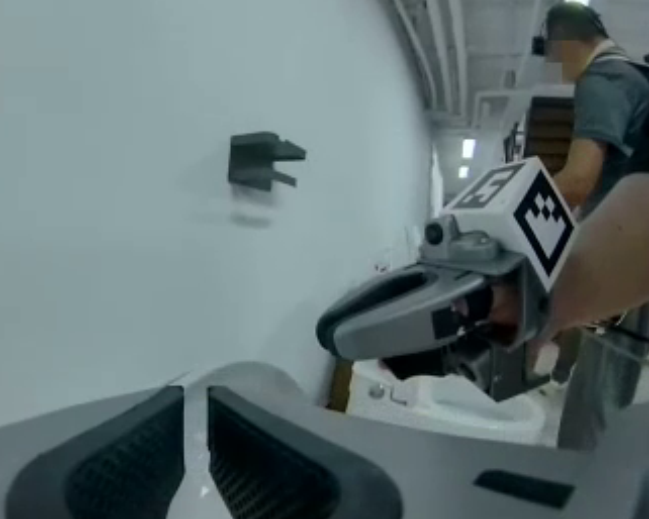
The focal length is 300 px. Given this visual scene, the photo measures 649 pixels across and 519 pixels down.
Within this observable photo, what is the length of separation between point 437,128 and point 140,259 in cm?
534.3

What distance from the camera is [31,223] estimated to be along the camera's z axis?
24.6 cm

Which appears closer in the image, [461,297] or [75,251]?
[461,297]

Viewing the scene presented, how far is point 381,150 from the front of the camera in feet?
5.74

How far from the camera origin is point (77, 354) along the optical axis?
325 mm

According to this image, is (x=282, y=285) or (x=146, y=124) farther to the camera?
(x=282, y=285)

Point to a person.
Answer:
[593,89]

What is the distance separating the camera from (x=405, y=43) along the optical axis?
8.631 feet

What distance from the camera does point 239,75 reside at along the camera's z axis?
583 mm

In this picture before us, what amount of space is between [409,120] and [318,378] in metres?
2.38

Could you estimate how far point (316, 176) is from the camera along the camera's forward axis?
0.98m

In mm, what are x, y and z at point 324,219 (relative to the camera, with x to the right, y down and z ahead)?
(3, -137, 1074)

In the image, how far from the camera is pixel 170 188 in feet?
1.48

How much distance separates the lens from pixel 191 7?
431 mm

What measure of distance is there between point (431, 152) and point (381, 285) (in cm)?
499.5

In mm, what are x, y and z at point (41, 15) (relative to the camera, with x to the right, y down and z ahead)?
(-319, -320, 200)

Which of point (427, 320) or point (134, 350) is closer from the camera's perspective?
point (427, 320)

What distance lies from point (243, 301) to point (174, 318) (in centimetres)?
21.2
